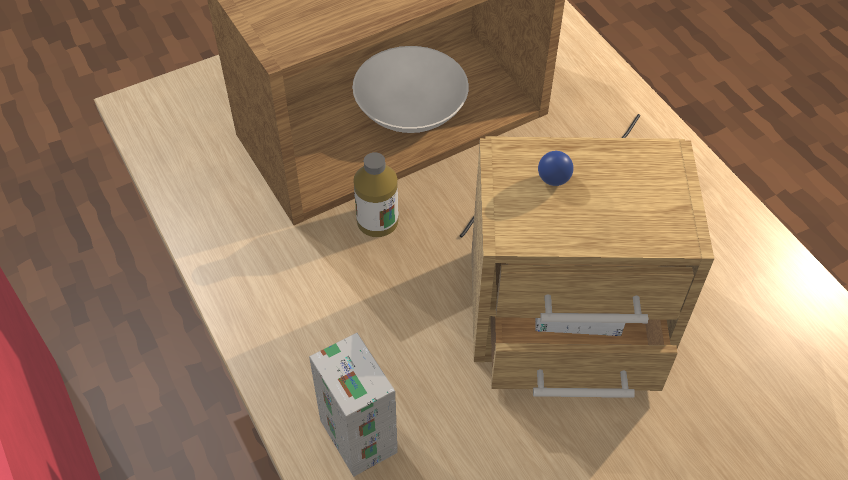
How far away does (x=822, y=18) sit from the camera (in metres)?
2.777

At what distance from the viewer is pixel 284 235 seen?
1.484m

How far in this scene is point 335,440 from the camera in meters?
1.261

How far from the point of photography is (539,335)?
1.363 meters

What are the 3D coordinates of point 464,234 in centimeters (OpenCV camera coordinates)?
(6.0, -0.8, 148.2)

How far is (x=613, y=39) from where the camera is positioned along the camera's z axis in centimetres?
272.2

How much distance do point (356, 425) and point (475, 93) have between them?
68.2 cm

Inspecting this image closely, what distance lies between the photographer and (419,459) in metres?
1.273

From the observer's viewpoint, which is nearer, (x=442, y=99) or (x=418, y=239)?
(x=418, y=239)

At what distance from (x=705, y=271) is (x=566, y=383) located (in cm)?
24.3

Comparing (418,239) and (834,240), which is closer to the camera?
(418,239)

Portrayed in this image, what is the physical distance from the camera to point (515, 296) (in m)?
1.205

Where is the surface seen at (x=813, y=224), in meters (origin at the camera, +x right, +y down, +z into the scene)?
(0.915, -0.036, 2.347)

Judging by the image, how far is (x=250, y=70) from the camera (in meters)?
1.326

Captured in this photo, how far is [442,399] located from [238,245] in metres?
0.390

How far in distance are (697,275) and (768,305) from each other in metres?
0.286
